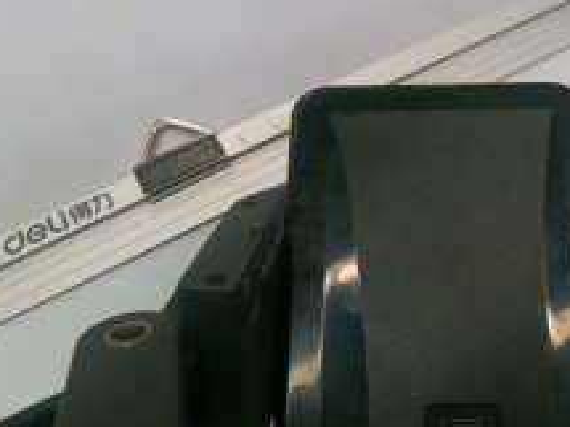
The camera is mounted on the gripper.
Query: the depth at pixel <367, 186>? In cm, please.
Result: 8.2 cm
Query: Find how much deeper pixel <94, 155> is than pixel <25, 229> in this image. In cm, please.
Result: 2.3 cm
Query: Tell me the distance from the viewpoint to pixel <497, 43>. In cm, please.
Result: 13.0 cm
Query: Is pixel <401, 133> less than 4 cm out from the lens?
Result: No
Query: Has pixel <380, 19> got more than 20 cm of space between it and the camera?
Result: No
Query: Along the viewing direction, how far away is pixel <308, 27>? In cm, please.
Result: 15.4 cm
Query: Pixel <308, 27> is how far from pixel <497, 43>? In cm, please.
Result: 5.0 cm
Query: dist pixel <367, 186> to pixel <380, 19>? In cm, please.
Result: 8.5 cm
